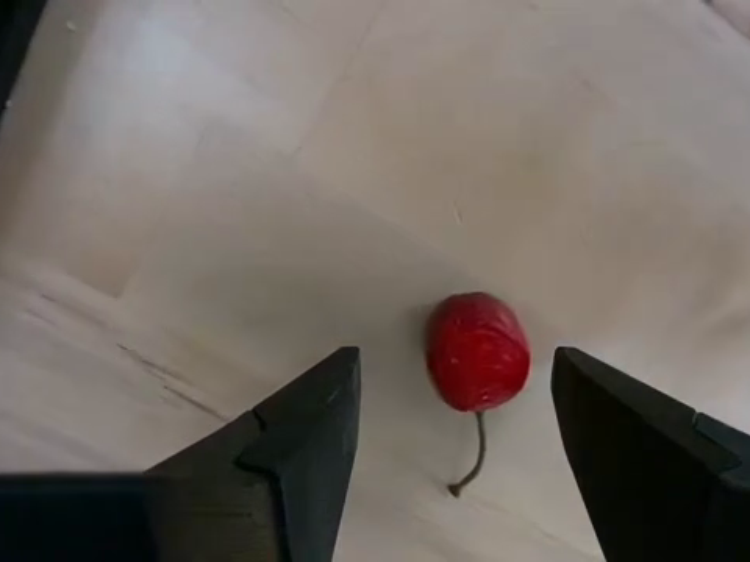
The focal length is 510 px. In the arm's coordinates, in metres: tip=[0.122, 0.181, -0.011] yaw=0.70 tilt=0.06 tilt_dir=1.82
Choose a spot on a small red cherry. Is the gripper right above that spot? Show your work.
Small red cherry: pixel (478, 352)
Where the gripper would land: (467, 373)
Gap right in the image: about 0.001 m
Gap up in the image: about 0.009 m
Image right, in the arm's axes = (cos(yaw), sin(yaw)) = (cos(0.70), sin(0.70)) = (0.765, 0.644)
Image up, in the arm's axes = (-sin(yaw), cos(yaw)) = (-0.644, 0.765)
Move = gap right * image right + gap up * image up = 0.001 * (0.765, 0.644) + 0.009 * (-0.644, 0.765) = (-0.005, 0.008) m
Target = tip + move = (0.122, 0.181) + (-0.005, 0.008) = (0.117, 0.189) m
Distance to move = sqrt((-0.005)^2 + 0.008^2) = 0.009 m
Lined up (within 0.02 m)? 0.009 < 0.02, so yes
